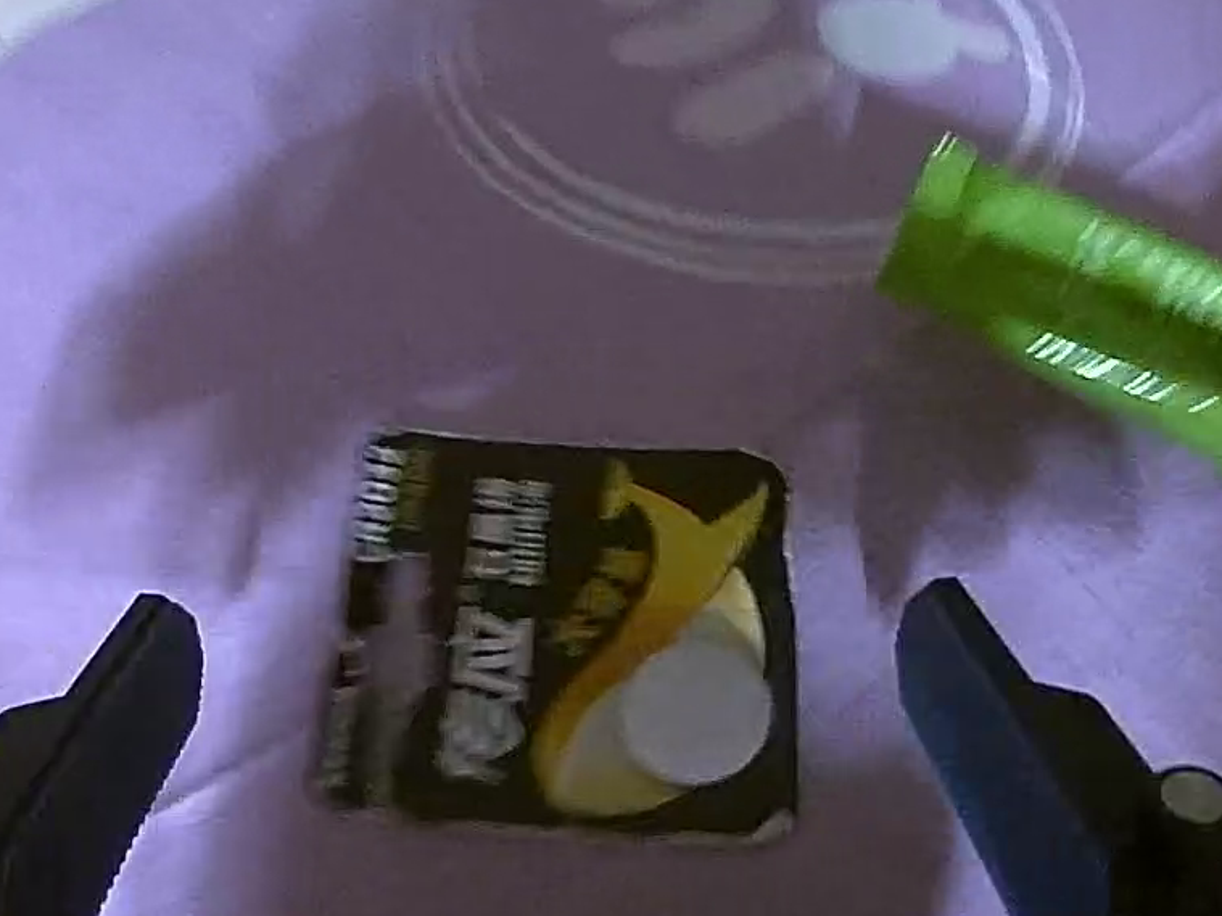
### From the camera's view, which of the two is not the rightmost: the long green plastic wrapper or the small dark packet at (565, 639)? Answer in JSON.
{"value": "the small dark packet"}

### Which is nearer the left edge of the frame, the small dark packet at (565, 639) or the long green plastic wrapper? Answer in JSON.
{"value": "the small dark packet"}

